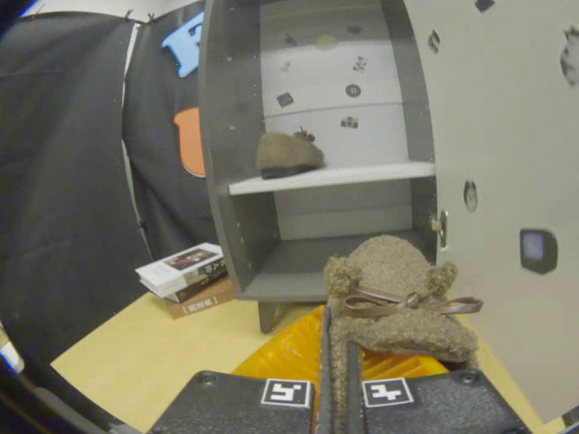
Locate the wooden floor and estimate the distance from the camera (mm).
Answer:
(154, 356), 423 mm

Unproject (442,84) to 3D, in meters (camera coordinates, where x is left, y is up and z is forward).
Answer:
(-0.196, 0.204, 0.265)

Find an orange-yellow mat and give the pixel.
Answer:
(293, 352)

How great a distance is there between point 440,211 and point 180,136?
87.1 centimetres

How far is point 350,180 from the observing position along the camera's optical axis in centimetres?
38.8

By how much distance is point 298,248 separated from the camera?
2.094ft

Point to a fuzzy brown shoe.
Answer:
(400, 291)

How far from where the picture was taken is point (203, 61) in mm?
344

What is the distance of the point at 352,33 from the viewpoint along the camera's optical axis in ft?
1.720

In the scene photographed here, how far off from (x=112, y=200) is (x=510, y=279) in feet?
3.763

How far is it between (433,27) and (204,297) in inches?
30.62

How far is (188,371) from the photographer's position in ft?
1.261

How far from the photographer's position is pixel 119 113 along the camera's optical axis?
84.0 centimetres

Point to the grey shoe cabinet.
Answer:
(238, 150)

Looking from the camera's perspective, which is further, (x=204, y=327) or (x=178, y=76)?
(x=178, y=76)

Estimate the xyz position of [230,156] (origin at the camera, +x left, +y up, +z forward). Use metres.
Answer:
(0.106, 0.119, 0.448)

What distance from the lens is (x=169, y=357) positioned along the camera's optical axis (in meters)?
0.427

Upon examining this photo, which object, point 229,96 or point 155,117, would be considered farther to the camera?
point 155,117

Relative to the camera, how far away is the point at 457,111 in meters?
0.248

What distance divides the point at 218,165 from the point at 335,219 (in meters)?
0.369

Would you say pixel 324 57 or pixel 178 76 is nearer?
pixel 324 57
